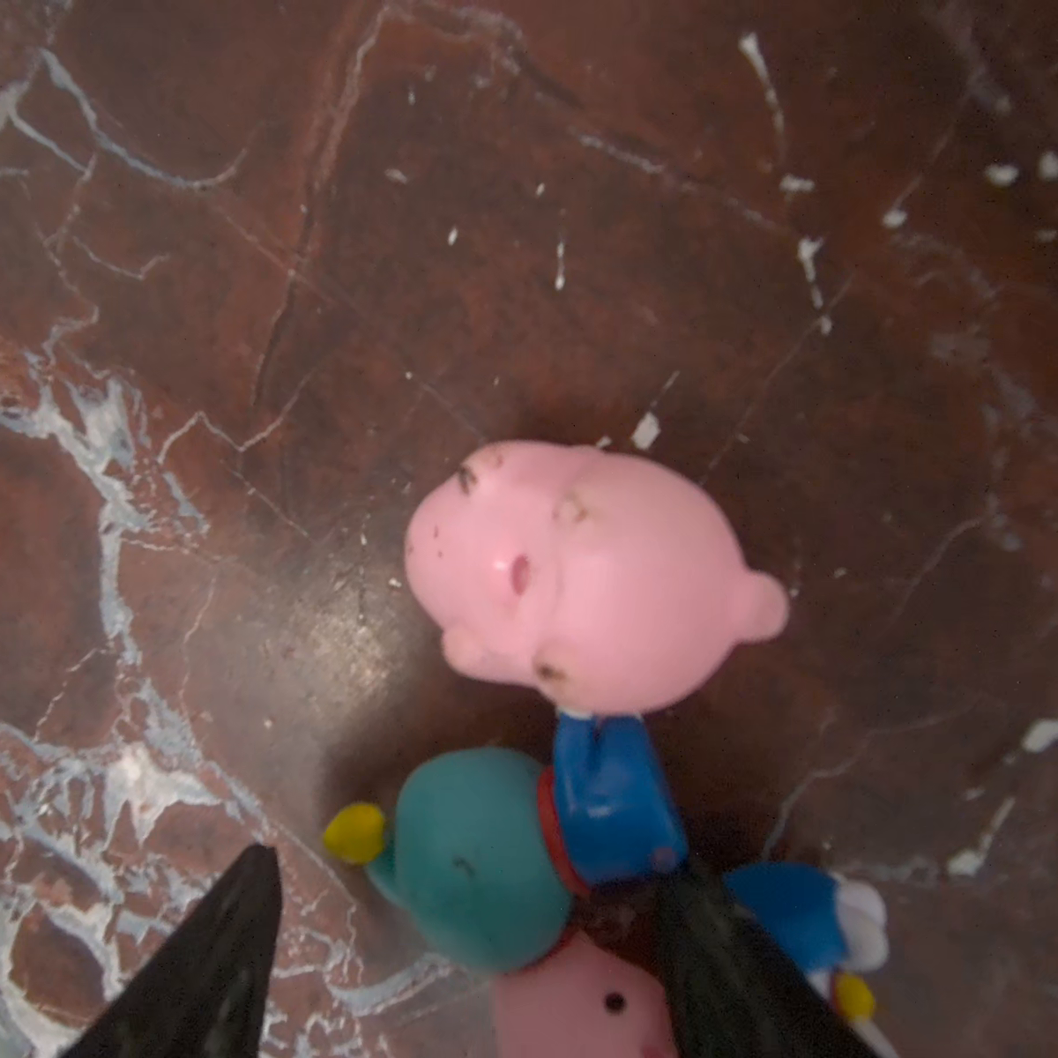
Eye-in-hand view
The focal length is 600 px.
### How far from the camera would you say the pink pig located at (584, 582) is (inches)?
Approximately 2.5 inches.

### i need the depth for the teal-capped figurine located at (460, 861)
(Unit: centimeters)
I'd say 8.3 centimeters.

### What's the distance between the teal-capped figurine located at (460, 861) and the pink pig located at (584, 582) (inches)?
It comes to 1.7 inches.

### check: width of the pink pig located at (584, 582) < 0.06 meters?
Yep.

